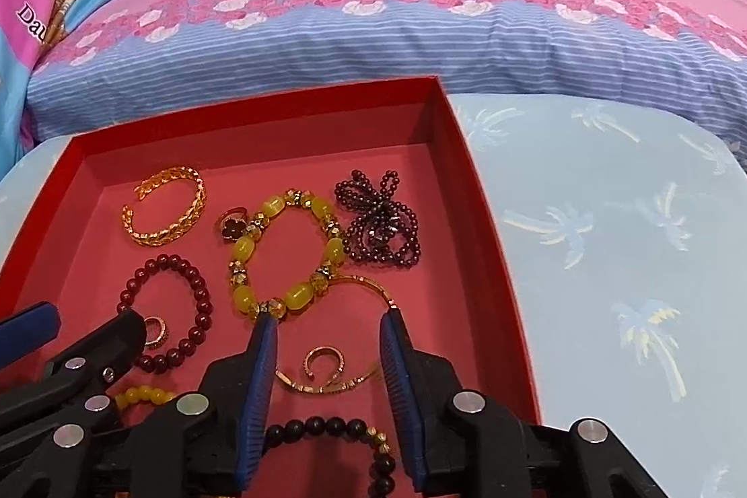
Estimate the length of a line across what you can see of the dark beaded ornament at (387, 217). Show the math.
Physical span ~ 3.3 cm
Opposite edges: (349, 224), (414, 213)
Span in the image = sqrt((414 - 349)**2 + (224 - 213)**2) = 66 px
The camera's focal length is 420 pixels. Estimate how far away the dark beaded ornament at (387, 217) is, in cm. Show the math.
Depth = focal length * physical span / span in the image = 420 * 3.3 / 66 = 21.0 cm
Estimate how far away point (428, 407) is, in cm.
7.9
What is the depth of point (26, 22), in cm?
37.0
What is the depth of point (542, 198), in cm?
20.7
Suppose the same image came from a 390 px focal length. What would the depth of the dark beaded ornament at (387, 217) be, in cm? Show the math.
Depth = focal length * physical span / span in the image = 390 * 3.3 / 66 = 19.5 cm
